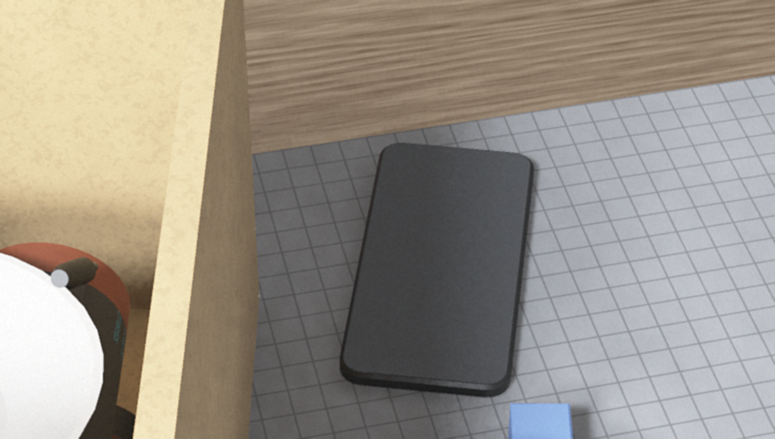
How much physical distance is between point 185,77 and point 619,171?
0.348 m

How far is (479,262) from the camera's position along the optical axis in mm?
925

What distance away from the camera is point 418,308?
2.964 ft

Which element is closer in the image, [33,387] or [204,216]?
[204,216]

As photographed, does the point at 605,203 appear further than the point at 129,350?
Yes

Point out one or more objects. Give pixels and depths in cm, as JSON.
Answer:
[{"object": "phone", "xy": [440, 272], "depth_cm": 92.0}]

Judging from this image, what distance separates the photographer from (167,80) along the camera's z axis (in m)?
0.819

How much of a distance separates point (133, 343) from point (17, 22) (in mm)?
166

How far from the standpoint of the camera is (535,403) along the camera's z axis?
84.1 cm

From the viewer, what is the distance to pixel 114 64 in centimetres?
81.4

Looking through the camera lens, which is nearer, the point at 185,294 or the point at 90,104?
the point at 185,294

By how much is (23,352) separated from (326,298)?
0.227 meters

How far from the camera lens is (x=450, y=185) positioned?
963 mm

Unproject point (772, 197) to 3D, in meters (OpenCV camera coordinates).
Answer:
(0.184, -0.011, 0.970)

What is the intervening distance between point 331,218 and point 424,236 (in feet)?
0.160

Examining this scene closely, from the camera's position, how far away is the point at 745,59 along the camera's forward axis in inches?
82.59

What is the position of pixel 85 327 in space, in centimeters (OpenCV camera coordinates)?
(-10.5, 3.8, 70.5)

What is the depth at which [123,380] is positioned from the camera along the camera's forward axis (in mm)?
878
